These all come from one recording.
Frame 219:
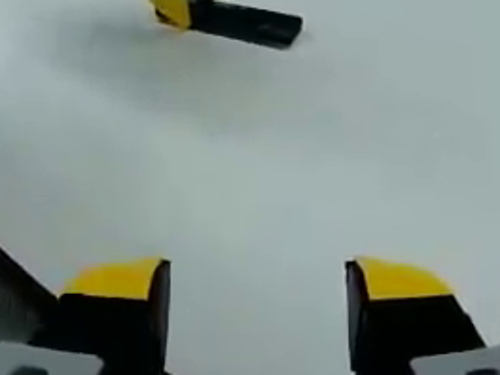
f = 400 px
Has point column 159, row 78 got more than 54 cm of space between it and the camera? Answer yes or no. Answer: no
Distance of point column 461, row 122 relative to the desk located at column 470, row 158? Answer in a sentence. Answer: The distance of the desk located at column 470, row 158 from point column 461, row 122 is about 3.4 cm.
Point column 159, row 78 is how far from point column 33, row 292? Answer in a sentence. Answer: The distance from point column 33, row 292 to point column 159, row 78 is 20.5 cm.
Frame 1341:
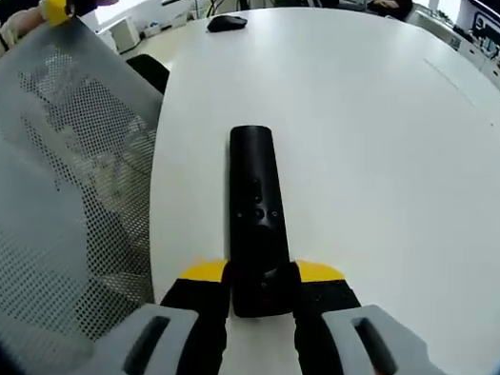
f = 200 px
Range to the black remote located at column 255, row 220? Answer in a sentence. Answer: In this image, the depth of the black remote located at column 255, row 220 is roughly 13.1 cm.
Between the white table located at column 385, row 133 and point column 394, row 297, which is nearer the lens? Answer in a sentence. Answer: Of point column 394, row 297 and the white table located at column 385, row 133, the lower depth value goes to point column 394, row 297.
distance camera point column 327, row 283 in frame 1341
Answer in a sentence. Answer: In camera coordinates, point column 327, row 283 in frame 1341 has a depth of 8.2 cm.
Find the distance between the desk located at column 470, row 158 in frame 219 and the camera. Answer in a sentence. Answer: The desk located at column 470, row 158 in frame 219 sits 25.4 cm from the camera.
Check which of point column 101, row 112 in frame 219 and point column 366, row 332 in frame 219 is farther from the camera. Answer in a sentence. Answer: Between point column 101, row 112 in frame 219 and point column 366, row 332 in frame 219, the one lying at greater depth is point column 101, row 112 in frame 219.
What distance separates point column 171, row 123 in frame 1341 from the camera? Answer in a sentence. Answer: From the lens, point column 171, row 123 in frame 1341 is about 21.5 cm away.
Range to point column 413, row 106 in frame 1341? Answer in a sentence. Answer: From where the picture was taken, point column 413, row 106 in frame 1341 is about 18.9 cm away.
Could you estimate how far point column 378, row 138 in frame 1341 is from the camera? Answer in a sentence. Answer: Judging by eye, point column 378, row 138 in frame 1341 is 17.0 cm from the camera.
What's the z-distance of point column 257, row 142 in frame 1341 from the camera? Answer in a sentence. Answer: The camera is separated from point column 257, row 142 in frame 1341 by 15.9 cm.
